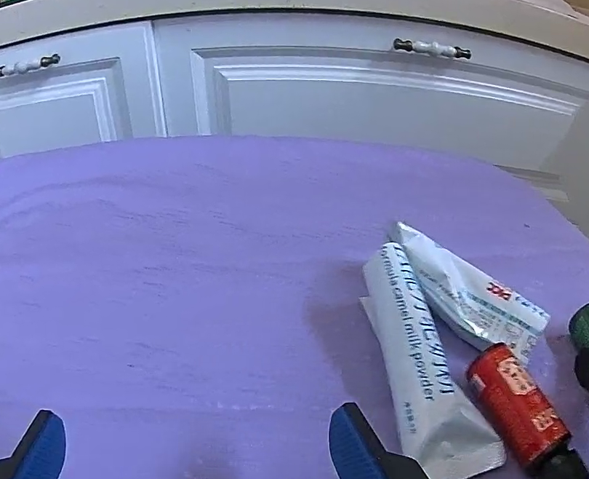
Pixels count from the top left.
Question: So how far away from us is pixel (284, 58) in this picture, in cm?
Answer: About 60.4 cm from the camera.

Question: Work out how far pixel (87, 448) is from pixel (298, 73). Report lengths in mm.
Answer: About 578 mm.

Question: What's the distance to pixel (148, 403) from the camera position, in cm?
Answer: About 16.3 cm.

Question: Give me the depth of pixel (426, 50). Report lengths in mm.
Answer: About 579 mm from the camera.

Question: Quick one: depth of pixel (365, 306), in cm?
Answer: The camera is 20.7 cm from pixel (365, 306).

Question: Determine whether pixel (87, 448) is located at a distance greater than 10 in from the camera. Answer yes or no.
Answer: no

